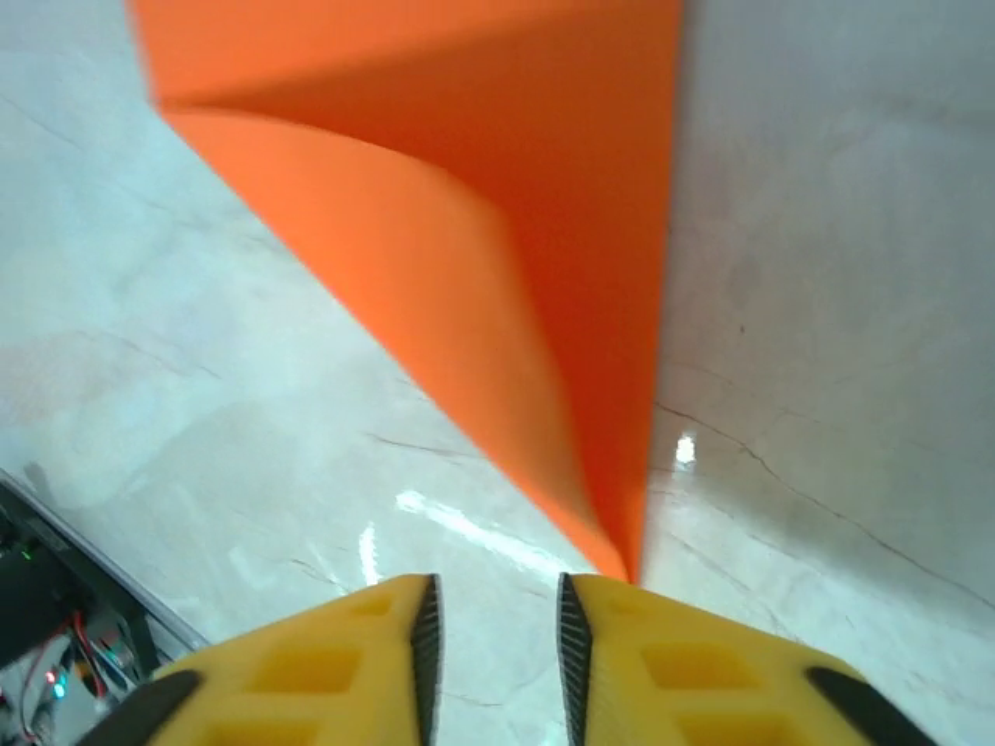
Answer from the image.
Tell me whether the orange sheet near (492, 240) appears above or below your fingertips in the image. Above.
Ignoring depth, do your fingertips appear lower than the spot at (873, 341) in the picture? Yes.
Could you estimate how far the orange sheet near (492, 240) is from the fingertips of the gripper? About 61 mm.
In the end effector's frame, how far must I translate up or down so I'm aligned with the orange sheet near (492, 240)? Up by 46 mm.
